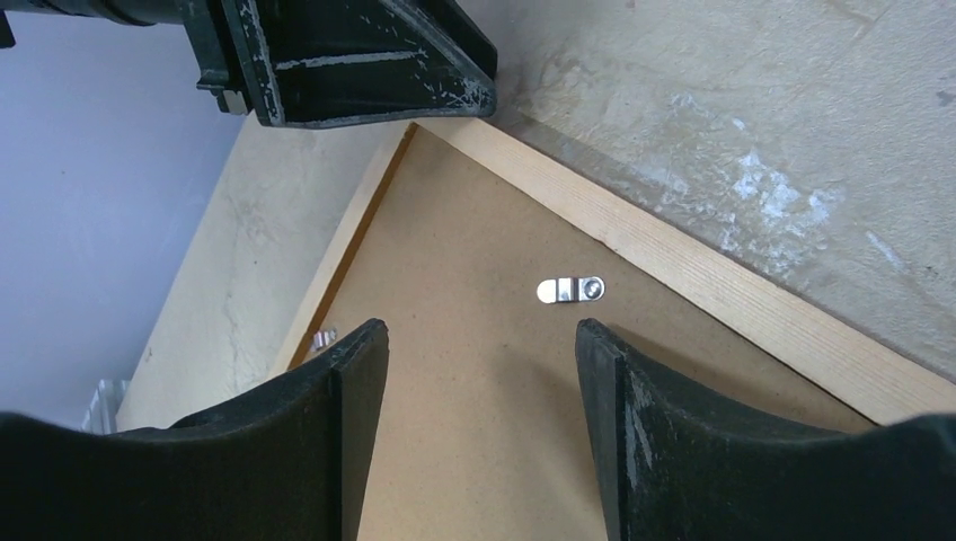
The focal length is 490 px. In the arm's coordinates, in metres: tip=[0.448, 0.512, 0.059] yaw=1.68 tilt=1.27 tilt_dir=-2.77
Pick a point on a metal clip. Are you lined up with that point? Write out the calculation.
Metal clip: pixel (559, 290)
Where the gripper would land, going straight down: (530, 338)
Offset right in the picture ~ 0.015 m
Offset up in the picture ~ 0.013 m
Picture right, in the arm's axes = (cos(yaw), sin(yaw)) = (cos(1.68), sin(1.68)) = (-0.109, 0.994)
Picture up, in the arm's axes = (-sin(yaw), cos(yaw)) = (-0.994, -0.109)
Move = offset right * picture right + offset up * picture up = 0.015 * (-0.109, 0.994) + 0.013 * (-0.994, -0.109) = (-0.015, 0.013) m
Goal = tip + move = (0.448, 0.512) + (-0.015, 0.013) = (0.433, 0.525) m
Distance to move = sqrt((-0.015)**2 + 0.013**2) = 0.01985 m
Lined up (within 0.02 m)? 0.01985 < 0.02, so yes
